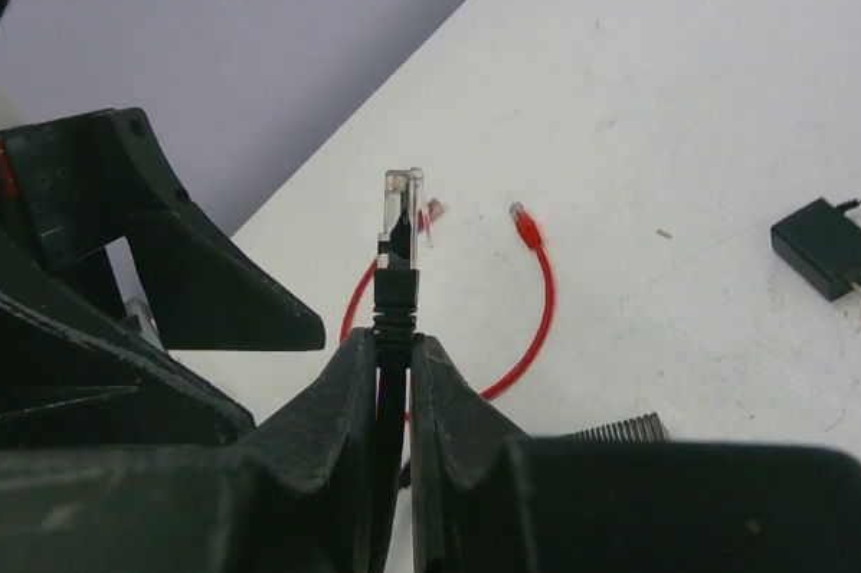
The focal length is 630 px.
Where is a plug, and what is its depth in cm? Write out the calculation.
Pixel: (824, 245)
Edge pixels: (806, 278), (856, 224)
Apparent span = √((856 - 806)² + (278 - 224)²) = 74 px
Actual span ≈ 3.9 cm
Distance from the camera = focal length × actual span / apparent span = 630 × 3.9 / 74 = 33.2 cm
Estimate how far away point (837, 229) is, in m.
0.348
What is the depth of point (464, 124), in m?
0.598
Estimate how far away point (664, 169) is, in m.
0.459
